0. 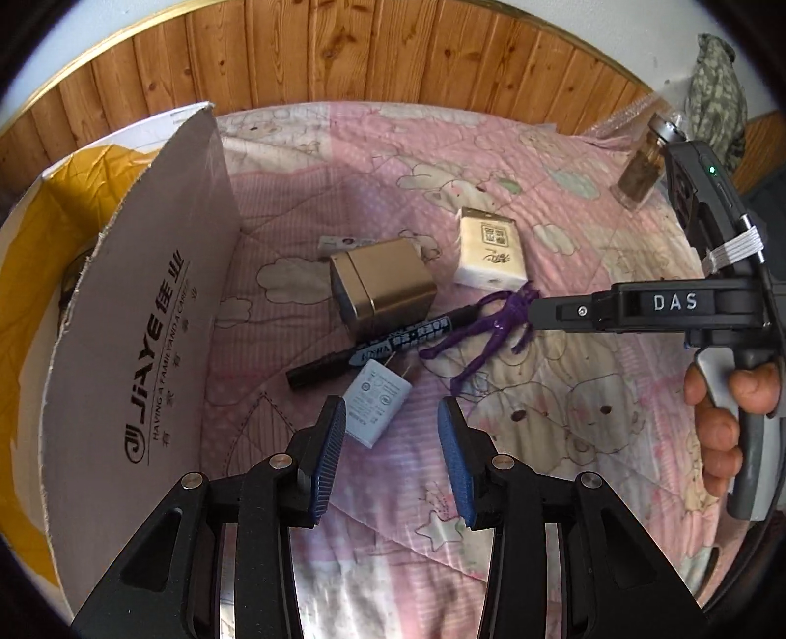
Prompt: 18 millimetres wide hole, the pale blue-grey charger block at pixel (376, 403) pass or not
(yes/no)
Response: No.

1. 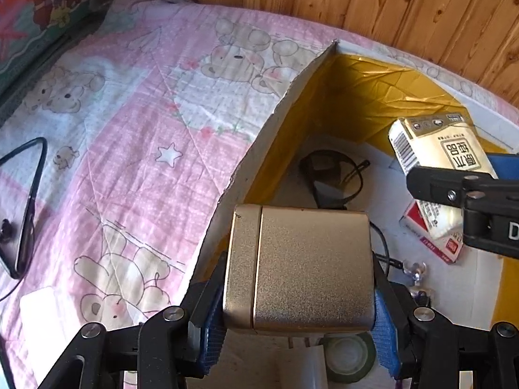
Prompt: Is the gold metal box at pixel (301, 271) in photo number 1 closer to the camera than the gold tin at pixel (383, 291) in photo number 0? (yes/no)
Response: Yes.

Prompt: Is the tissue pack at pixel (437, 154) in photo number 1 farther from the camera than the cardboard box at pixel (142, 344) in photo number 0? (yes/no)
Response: Yes.

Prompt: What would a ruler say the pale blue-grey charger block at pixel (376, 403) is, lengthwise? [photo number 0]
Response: Roughly 44 millimetres.

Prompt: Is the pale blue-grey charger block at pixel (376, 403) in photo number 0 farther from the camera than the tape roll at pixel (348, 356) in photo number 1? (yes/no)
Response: No.

